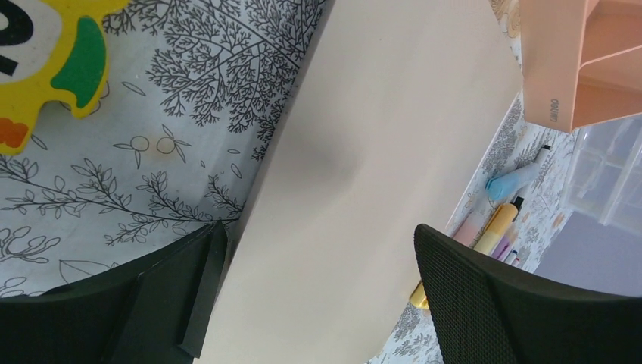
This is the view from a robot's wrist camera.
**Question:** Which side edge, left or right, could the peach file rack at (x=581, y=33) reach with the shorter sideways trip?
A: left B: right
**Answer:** B

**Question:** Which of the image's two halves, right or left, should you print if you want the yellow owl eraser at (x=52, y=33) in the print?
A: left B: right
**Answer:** A

